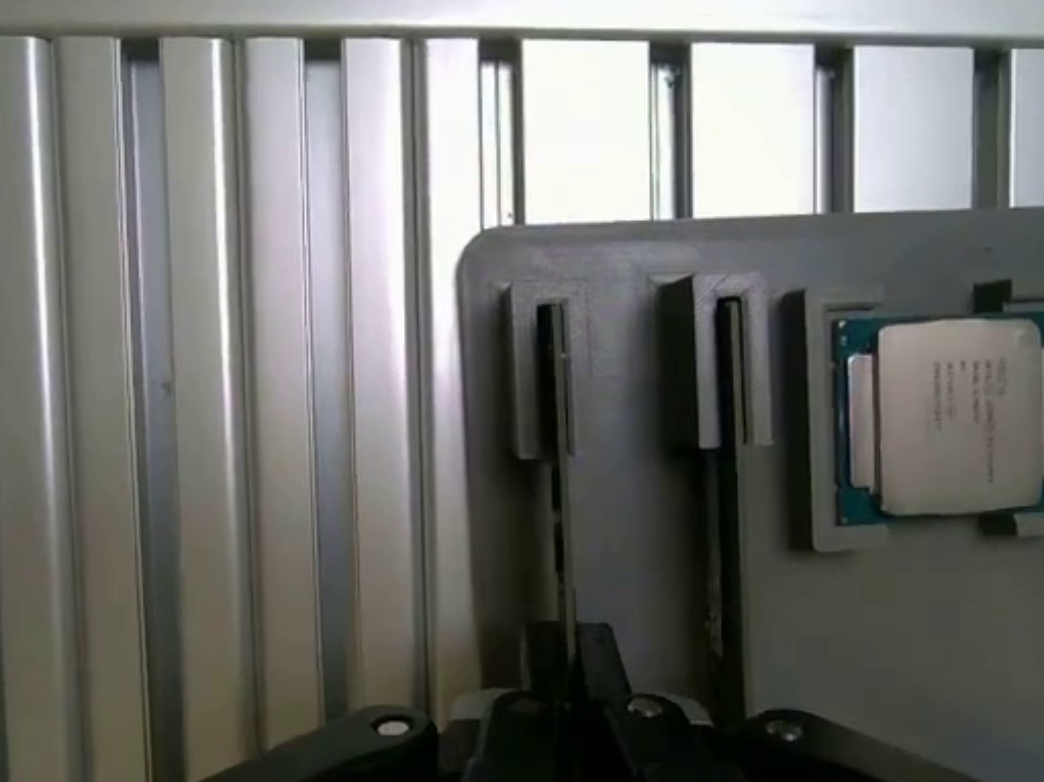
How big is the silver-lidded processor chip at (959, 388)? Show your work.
True size ≈ 4.2 cm
Edges: (959, 319), (959, 513)
Size in the image = 513 - 319 = 194 px
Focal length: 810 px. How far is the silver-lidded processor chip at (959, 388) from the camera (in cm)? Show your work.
Depth = focal length · true size / size in the image = 810 · 4.2 / 194 = 17.5 cm
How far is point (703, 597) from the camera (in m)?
0.18
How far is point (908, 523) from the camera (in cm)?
18.5
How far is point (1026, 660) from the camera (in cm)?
18.9
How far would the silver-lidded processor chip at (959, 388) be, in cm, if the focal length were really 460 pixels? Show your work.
Depth = focal length · true size / size in the image = 460 · 4.2 / 194 = 10.0 cm
